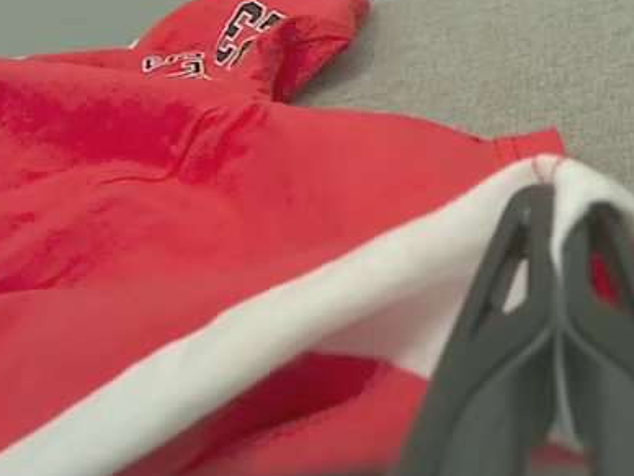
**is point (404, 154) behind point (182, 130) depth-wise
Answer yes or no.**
No

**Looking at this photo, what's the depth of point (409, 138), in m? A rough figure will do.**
0.21 m

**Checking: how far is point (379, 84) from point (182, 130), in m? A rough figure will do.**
0.07 m

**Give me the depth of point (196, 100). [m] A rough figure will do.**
0.27 m

